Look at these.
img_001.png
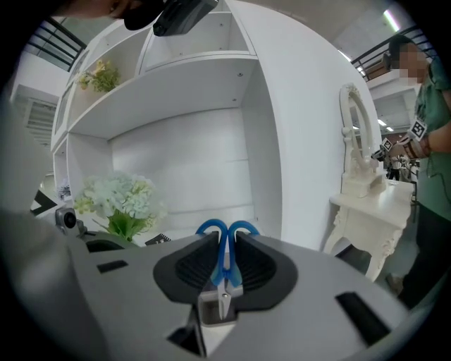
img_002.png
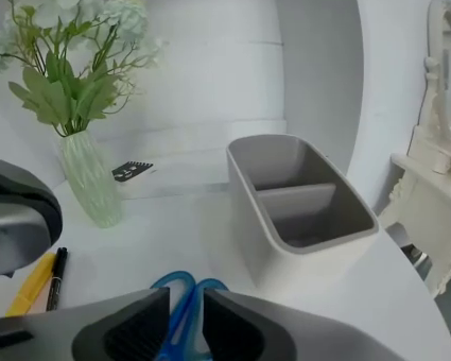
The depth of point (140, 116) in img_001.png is 31.2cm.
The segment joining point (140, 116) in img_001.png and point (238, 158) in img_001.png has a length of 43.7cm.
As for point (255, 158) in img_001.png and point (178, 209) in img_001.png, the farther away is point (178, 209) in img_001.png.
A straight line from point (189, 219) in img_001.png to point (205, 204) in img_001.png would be 10.2cm long.
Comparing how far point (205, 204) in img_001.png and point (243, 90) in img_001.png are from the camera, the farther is point (205, 204) in img_001.png.
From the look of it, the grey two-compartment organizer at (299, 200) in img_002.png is 13.4cm from the camera.
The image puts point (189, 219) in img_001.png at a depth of 44.0cm.
